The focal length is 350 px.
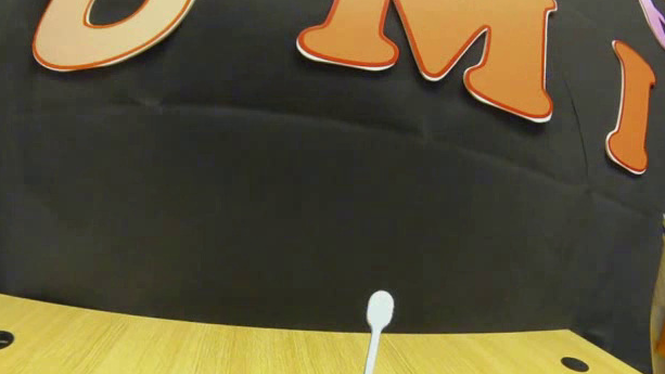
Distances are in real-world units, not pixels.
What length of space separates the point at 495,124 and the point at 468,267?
24.3cm

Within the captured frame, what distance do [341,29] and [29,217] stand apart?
0.507 metres

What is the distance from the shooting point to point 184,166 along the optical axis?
15.50 inches

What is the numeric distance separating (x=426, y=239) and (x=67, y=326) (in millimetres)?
517

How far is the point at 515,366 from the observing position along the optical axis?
39.2 cm

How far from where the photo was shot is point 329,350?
0.399m

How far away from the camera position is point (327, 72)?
16.02 inches

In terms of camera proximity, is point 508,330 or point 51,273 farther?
point 508,330

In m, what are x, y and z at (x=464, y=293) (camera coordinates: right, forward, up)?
(0.208, 0.485, -0.176)

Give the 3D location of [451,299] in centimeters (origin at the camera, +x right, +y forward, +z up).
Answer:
(18.7, 48.3, -18.7)

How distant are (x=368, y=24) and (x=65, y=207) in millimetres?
475

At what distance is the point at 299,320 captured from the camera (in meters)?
0.446

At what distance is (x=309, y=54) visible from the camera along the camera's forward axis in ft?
1.311

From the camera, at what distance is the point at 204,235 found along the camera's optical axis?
1.344ft

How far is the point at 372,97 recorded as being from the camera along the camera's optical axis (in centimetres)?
42.0

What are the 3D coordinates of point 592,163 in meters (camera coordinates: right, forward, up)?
(0.460, 0.497, 0.085)

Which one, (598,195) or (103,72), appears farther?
(598,195)

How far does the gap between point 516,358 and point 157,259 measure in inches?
21.80

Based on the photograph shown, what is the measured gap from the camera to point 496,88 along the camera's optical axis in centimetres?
44.1

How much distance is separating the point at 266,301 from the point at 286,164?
20.9 centimetres
